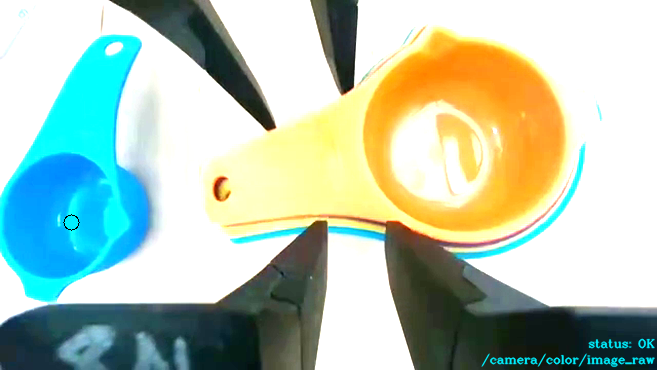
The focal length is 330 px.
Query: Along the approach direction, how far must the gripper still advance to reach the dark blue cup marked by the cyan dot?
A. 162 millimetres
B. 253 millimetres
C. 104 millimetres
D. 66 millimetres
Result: D. 66 millimetres
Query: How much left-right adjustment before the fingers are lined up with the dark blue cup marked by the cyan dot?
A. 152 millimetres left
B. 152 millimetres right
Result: A. 152 millimetres left
